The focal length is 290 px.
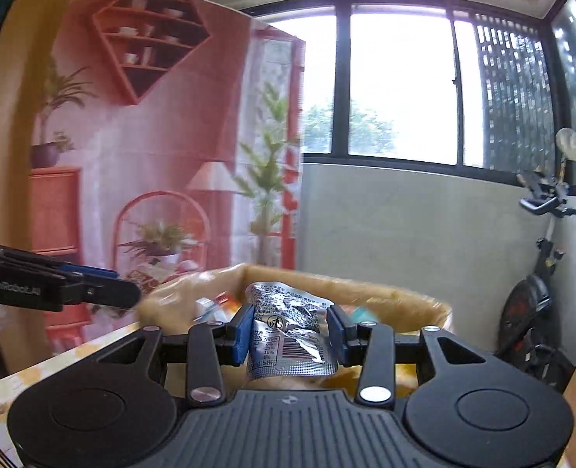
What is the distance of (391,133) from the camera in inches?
62.65

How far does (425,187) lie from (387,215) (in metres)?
0.27

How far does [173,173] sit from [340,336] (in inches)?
42.42

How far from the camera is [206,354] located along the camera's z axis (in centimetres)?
7.3

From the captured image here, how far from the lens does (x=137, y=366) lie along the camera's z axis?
6.2cm

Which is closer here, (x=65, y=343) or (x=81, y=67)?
(x=81, y=67)

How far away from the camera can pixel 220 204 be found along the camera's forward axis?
119.5 cm

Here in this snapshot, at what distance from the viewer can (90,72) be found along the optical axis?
73.1 centimetres

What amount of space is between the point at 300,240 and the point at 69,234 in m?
1.24

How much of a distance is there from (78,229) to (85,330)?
0.38 metres

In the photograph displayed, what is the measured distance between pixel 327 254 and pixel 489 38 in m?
1.86

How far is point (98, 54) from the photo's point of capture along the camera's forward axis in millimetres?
731

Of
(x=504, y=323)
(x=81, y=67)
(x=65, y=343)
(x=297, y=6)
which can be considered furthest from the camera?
(x=297, y=6)

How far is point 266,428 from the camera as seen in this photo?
4.6cm

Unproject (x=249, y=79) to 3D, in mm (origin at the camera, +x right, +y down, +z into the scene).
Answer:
(-174, -706, 1180)

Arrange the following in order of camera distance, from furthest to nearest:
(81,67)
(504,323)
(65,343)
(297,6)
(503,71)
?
(297,6)
(503,71)
(504,323)
(65,343)
(81,67)

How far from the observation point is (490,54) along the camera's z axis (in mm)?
1257

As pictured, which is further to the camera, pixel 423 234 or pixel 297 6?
pixel 297 6

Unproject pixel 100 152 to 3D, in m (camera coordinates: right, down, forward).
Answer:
(-0.656, -0.289, 0.830)

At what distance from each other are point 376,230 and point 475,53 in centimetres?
138.8

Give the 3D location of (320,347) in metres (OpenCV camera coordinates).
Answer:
(0.014, 0.049, 0.119)

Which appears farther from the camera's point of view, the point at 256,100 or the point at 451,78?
the point at 451,78

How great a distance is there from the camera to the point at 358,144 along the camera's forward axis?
5.507 feet
